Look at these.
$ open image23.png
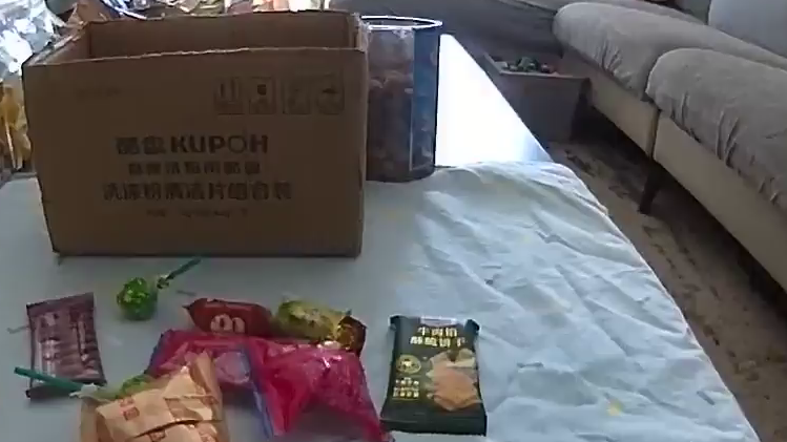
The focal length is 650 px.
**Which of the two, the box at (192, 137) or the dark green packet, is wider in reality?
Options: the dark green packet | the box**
the box

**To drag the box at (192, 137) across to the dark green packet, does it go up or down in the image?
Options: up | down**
down

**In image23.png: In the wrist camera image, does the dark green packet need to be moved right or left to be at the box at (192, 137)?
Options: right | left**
left

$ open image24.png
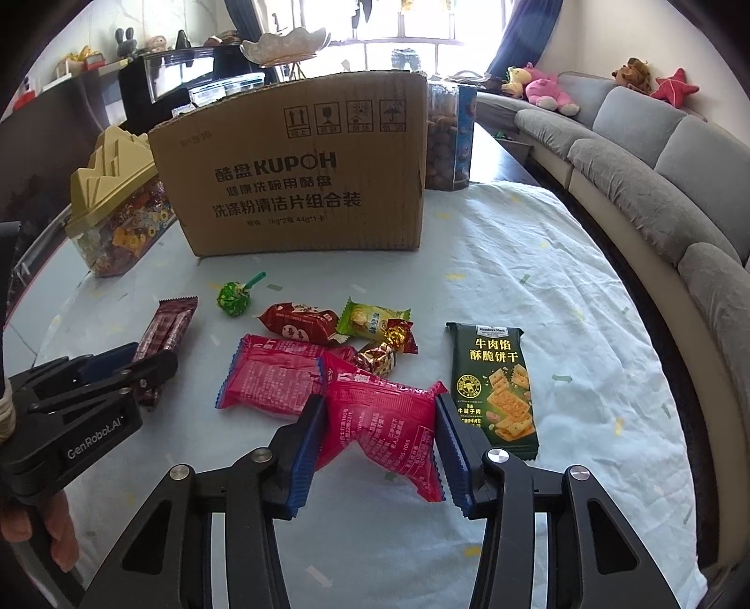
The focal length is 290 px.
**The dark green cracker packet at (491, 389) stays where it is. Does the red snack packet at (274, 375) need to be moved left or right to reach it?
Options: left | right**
right

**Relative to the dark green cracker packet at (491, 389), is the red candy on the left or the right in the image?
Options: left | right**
left

